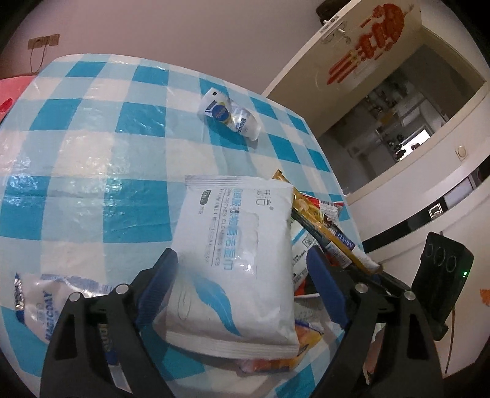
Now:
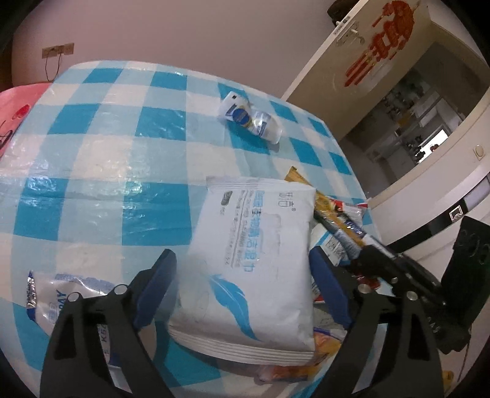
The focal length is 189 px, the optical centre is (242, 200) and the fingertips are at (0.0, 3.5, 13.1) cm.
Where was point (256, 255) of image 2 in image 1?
[235, 253]
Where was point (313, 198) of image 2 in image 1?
[290, 196]
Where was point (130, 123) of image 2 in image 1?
[111, 118]
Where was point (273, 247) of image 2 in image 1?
[252, 245]
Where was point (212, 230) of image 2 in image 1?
[190, 227]
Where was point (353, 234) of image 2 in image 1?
[330, 231]
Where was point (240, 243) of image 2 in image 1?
[219, 242]
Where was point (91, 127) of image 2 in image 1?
[72, 122]
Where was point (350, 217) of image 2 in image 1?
[326, 215]
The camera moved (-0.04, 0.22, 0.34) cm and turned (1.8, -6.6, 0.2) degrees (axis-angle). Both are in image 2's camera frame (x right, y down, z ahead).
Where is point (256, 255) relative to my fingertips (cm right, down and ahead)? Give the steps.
In image 1: (235, 253)
Lens distortion: small
Without the rotation = (235, 253) rotated by (-1.8, 6.6, -0.2) degrees = (257, 260)
Shift in y = 260 − 255 = 5 px, too small to triangulate
Depth by eye ≈ 11.2 cm
Right of the camera ≈ 0.9 cm
Down from the camera ≈ 3.4 cm
From the fingertips = (right, down, depth) − fingertips = (0.9, 3.4, 11.2) − (0.0, 3.5, 13.1) = (0.9, -0.1, -1.9) cm
Between the fingers? yes
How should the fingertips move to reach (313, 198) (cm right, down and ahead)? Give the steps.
In image 1: (290, 196)
Lens distortion: small
Without the rotation = (290, 196) rotated by (-1.8, 6.6, -0.2) degrees = (314, 202)
Shift in y = 202 − 198 = 4 px, too small to triangulate
Depth by eye ≈ 13.8 cm
Right of the camera ≈ 5.5 cm
Down from the camera ≈ -0.1 cm
From the fingertips = (right, down, depth) − fingertips = (5.5, -0.1, 13.8) − (0.0, 3.5, 13.1) = (5.5, -3.6, 0.7) cm
Between the fingers? no
